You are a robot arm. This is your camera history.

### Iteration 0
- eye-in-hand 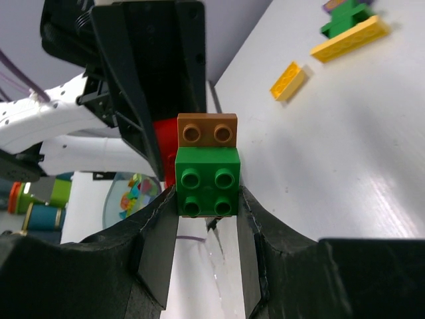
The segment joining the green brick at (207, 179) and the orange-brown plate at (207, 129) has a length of 2.8cm.

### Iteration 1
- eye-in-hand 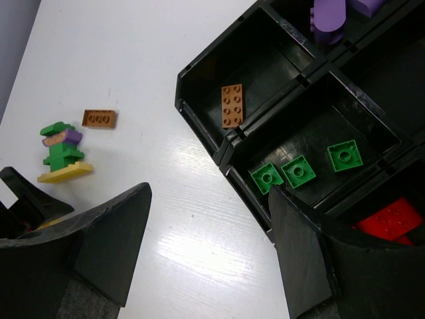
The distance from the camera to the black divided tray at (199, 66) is 34.0cm.
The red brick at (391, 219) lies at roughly 28.3cm from the camera.
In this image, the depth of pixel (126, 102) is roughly 46.1cm.

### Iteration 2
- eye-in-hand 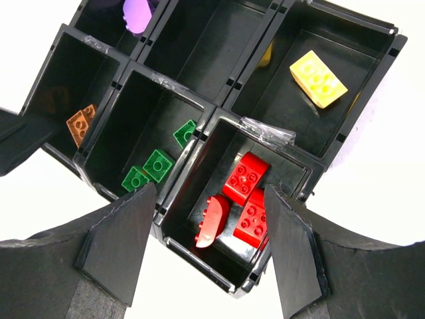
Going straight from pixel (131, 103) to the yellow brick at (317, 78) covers 22.4cm.
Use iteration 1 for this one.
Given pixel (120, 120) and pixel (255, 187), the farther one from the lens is pixel (120, 120).
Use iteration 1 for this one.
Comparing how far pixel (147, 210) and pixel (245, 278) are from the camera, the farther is pixel (245, 278).
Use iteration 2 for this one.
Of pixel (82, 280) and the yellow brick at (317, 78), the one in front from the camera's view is pixel (82, 280).
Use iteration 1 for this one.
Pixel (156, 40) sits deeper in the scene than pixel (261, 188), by 12.6cm.
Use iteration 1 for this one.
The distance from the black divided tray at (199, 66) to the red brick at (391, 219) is 29.0cm.
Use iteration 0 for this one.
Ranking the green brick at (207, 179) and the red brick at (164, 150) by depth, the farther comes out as the red brick.
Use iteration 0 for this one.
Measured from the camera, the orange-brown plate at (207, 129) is 14.1cm away.
